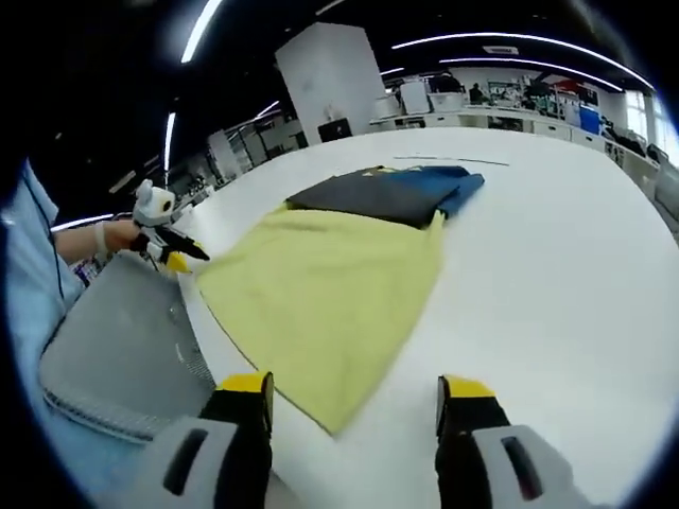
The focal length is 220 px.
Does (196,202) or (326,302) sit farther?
(196,202)

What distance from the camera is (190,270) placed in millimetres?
378

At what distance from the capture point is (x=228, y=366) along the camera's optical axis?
171 mm

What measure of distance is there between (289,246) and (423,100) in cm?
244.9

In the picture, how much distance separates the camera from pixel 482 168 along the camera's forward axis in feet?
1.149

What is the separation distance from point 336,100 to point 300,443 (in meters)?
3.148

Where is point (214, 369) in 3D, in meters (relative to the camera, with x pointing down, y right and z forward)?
(0.094, -0.132, 0.172)

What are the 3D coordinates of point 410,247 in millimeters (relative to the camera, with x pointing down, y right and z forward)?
(-24, 57, 213)

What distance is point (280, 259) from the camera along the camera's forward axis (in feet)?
0.912

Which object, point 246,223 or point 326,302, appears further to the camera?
point 246,223

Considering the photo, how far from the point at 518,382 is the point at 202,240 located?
2.233ft

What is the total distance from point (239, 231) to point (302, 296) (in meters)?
0.321

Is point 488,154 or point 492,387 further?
point 488,154

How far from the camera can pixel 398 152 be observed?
1.860 ft

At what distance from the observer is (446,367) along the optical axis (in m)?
0.118

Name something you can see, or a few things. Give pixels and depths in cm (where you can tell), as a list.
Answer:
- yellow garment [318, 286]: 21.4 cm
- chair [117, 350]

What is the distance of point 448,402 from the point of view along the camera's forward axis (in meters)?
0.073

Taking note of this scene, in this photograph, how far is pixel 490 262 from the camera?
0.556 ft
